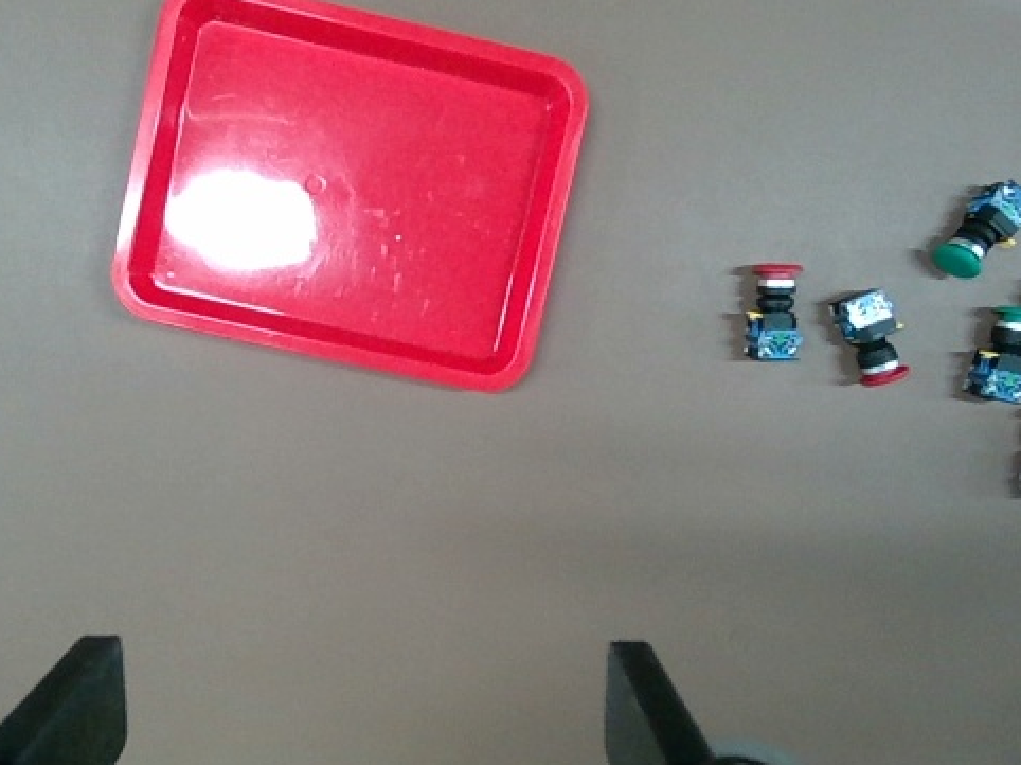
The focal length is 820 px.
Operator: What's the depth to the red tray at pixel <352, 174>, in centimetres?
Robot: Close to 65.7 centimetres.
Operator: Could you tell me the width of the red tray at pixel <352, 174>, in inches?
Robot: I'd estimate 13.0 inches.
